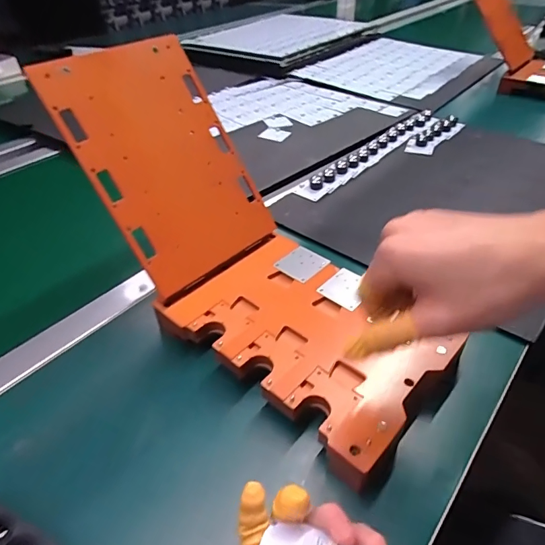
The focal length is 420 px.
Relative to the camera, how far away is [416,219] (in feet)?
0.86

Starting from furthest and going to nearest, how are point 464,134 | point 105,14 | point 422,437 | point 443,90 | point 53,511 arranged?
point 105,14
point 443,90
point 464,134
point 422,437
point 53,511

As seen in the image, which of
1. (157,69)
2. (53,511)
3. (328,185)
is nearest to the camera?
(53,511)

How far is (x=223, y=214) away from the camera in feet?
1.50

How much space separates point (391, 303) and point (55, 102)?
32.5 centimetres

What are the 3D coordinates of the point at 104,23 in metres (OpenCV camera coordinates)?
(-0.831, -1.231, 2.090)

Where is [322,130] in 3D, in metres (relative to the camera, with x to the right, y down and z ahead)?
(0.094, -0.267, 0.793)

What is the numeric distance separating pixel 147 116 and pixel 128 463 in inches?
12.47

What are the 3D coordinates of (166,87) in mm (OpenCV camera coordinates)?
(-108, -188, 428)

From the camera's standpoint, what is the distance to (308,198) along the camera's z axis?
0.61 metres

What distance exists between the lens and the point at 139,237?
1.302ft

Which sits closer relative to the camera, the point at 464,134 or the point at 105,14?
the point at 464,134

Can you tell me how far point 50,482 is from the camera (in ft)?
1.08

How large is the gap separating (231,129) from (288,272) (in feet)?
1.45

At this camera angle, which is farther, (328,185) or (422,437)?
(328,185)

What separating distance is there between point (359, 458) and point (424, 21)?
1.58 m

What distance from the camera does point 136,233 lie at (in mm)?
395

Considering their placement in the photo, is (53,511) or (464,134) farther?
(464,134)

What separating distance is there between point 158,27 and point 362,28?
5.085 ft

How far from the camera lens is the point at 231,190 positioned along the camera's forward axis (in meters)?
0.46

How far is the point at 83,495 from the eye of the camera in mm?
326

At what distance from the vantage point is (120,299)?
462mm

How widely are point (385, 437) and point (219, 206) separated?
277 millimetres
